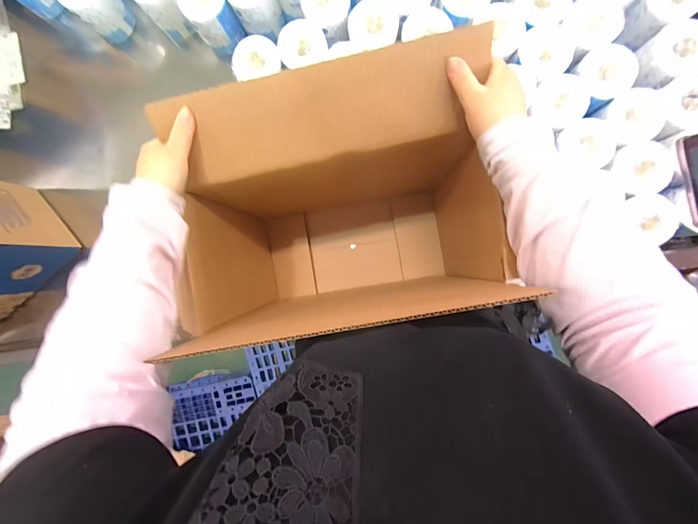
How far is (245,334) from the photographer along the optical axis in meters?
0.42

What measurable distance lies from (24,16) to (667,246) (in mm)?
1743

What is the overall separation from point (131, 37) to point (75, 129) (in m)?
0.40

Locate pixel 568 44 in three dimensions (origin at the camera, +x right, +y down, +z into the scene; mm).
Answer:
(416, -414, 559)

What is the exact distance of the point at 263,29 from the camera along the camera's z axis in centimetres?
66.6

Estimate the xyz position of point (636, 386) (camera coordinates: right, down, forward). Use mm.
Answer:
(202, 88, 208)

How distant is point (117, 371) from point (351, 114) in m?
0.36

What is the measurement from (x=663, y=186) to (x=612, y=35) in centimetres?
29.8

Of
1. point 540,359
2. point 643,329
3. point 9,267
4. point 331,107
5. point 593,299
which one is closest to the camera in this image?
point 540,359

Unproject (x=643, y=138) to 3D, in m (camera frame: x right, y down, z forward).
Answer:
(0.553, -0.233, 0.553)

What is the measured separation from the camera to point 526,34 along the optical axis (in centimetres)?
56.3

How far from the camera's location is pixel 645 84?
0.57 m

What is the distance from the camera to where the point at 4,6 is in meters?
0.79

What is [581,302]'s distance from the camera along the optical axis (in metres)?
0.27

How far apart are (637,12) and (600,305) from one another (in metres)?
0.70

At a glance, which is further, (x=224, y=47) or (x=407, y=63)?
(x=224, y=47)

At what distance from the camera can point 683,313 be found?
0.23 m

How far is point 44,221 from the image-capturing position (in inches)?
27.93

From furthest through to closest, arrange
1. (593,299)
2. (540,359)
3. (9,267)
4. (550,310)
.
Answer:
(9,267), (550,310), (593,299), (540,359)

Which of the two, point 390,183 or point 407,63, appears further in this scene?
point 390,183

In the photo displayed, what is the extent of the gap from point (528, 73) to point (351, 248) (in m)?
0.50

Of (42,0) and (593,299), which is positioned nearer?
(593,299)

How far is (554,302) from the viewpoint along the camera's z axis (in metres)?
0.29
